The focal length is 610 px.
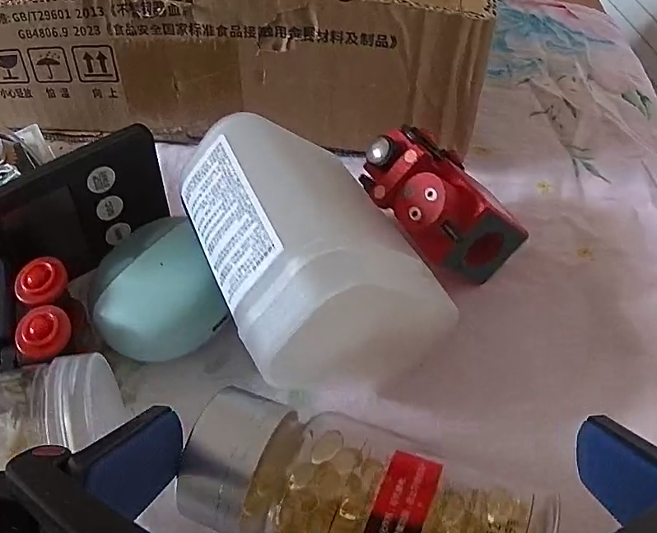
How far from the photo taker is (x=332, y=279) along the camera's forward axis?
0.497 feet

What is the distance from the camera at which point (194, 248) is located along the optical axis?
0.208 metres

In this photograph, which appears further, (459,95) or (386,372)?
(459,95)

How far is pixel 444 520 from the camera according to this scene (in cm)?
12.1

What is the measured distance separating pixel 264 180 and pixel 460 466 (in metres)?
0.106

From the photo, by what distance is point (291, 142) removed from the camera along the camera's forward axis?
0.194 metres

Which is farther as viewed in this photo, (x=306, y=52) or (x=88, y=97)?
(x=88, y=97)

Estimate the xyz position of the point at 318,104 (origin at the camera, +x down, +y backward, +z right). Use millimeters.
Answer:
(-67, -248, -5)

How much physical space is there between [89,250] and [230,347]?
68mm

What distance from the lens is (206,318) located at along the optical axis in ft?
0.651

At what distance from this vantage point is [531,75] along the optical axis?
0.320 m

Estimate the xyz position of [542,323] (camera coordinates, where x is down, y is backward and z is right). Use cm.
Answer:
(2.1, -21.6, 7.8)

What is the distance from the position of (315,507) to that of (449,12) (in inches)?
6.82

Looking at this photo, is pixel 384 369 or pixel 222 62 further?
pixel 222 62

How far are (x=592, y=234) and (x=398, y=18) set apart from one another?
0.395 ft

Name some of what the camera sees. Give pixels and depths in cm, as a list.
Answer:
- cardboard box (239, 39): 22.8 cm

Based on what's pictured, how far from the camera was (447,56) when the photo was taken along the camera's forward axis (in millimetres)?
222

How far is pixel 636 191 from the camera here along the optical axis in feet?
0.846
